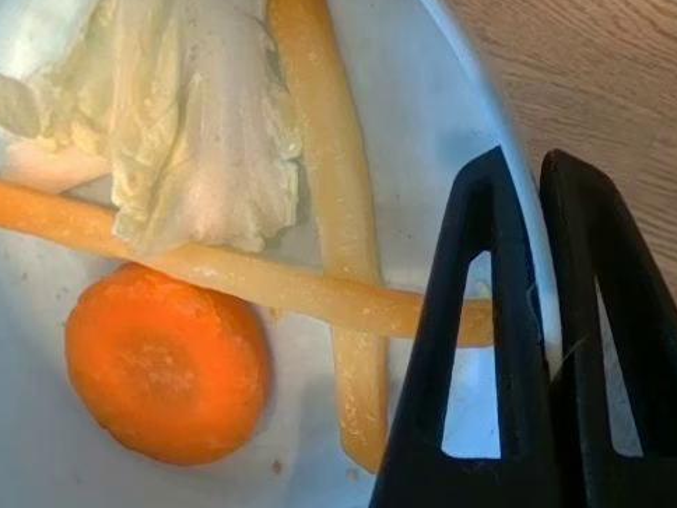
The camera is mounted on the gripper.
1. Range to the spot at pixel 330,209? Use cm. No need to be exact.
13 centimetres
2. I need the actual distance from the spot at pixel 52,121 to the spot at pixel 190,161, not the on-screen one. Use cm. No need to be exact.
3 centimetres
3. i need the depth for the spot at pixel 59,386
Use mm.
162 millimetres
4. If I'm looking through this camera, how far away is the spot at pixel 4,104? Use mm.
148 millimetres
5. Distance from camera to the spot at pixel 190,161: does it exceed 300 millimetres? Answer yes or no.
no
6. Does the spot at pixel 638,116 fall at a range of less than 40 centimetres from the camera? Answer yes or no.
no
